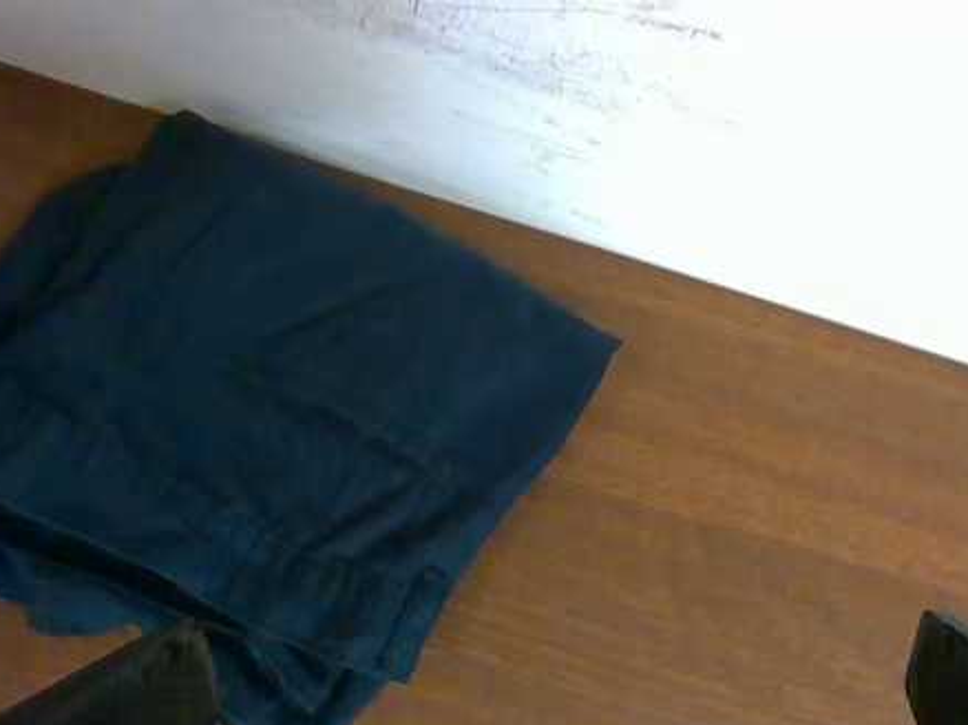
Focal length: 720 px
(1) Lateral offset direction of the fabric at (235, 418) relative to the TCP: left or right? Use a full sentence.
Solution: The fabric at (235, 418) lies to the gripper's left.
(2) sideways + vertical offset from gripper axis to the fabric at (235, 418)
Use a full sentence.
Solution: The sideways and vertical offset from the gripper's axis to the fabric at (235, 418) is 159 millimeters left and 86 millimeters down.
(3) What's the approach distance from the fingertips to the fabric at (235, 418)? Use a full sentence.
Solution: Along the tool axis, the fabric at (235, 418) sits beyond the tool tip by 230 millimeters.
